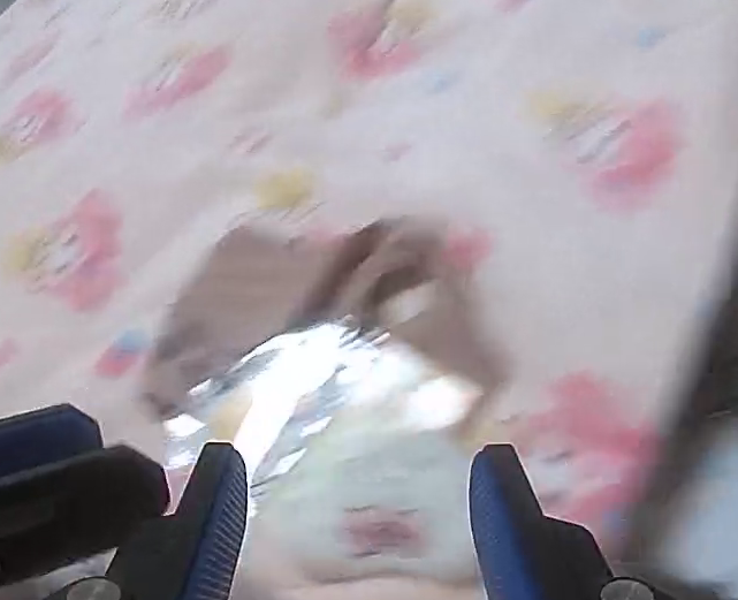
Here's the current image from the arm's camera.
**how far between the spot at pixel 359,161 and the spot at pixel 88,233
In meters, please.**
Just about 0.19 meters.

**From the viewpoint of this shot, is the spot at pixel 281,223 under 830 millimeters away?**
yes

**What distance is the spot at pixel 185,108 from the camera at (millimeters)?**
I'd say 490 millimeters.

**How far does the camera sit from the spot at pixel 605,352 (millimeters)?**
Somewhere near 305 millimeters.

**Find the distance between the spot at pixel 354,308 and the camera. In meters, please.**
0.36 meters from the camera.

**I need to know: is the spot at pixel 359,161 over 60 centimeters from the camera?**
no

